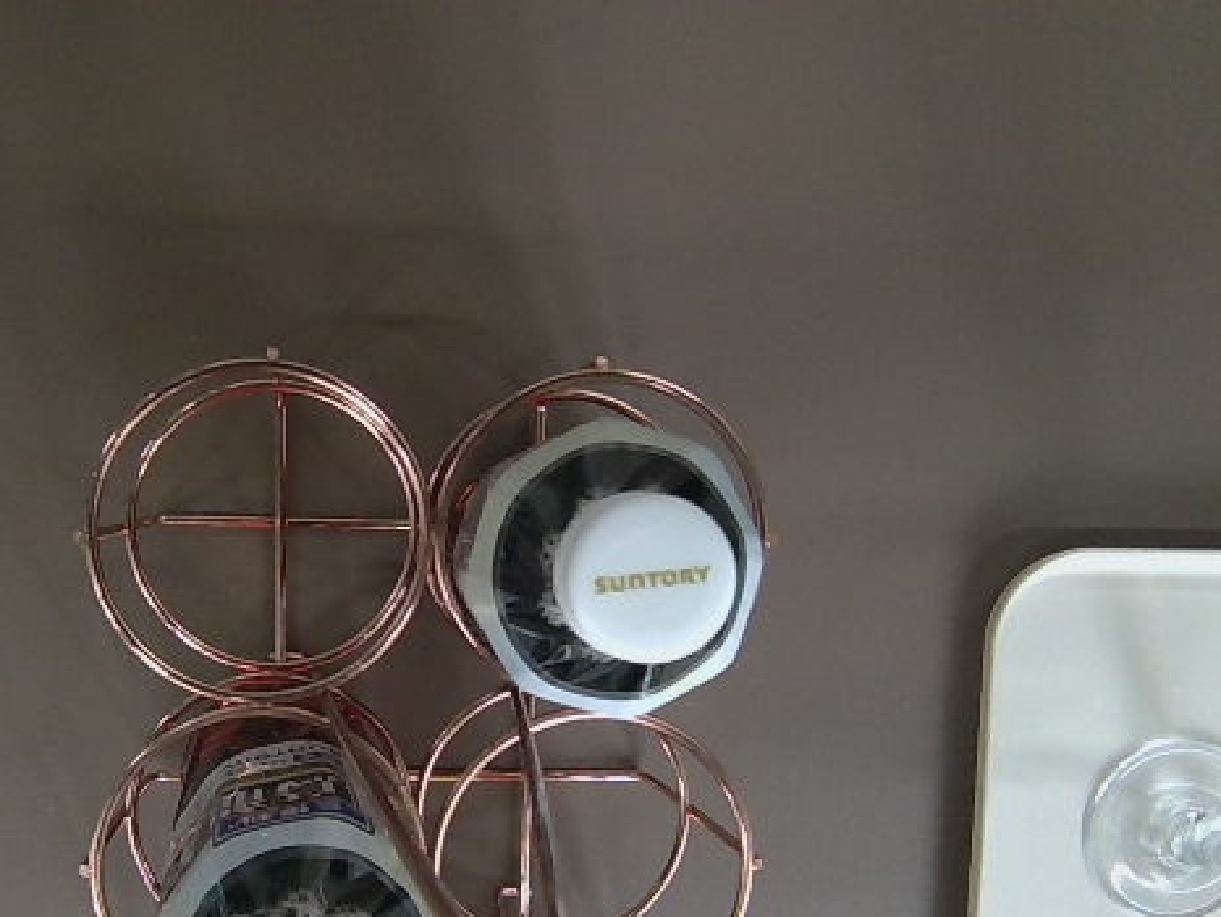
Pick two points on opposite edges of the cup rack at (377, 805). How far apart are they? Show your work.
Physical size: about 22.5 cm
Endpoints: (109, 803), (743, 808)
Apparent size = sqrt((743 - 109)^2 + (808 - 803)^2) = 634 px
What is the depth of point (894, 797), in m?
0.446
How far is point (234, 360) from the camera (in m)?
0.408
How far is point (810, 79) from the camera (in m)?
0.414
